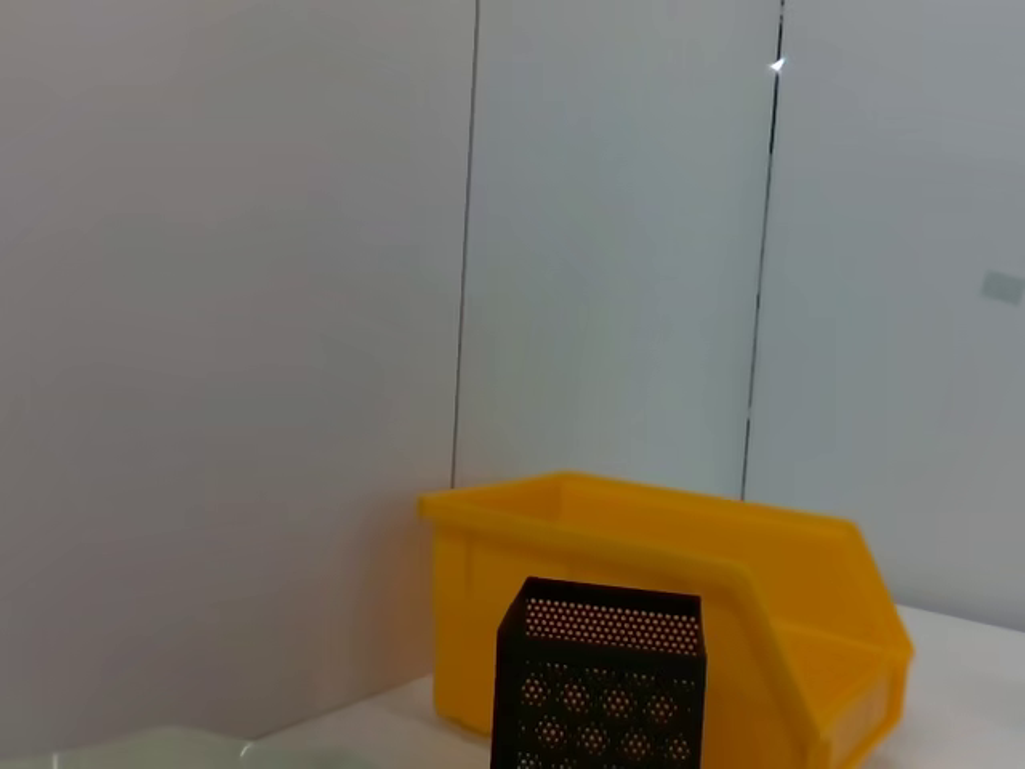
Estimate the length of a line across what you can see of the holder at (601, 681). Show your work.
True size ≈ 7.0 cm
Edge pixels: (495, 672), (705, 679)
Size in pixels = √((705 − 495)² + (679 − 672)²) = 210 px
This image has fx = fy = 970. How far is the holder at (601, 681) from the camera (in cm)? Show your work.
Distance from the camera = focal length × true size / size in pixels = 970 × 7.0 / 210 = 32.3 cm
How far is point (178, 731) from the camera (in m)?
0.360
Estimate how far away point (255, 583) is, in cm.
46.7
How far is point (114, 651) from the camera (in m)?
0.412
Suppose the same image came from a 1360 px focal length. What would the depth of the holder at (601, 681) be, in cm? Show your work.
Distance from the camera = focal length × true size / size in pixels = 1360 × 7.0 / 210 = 45.3 cm
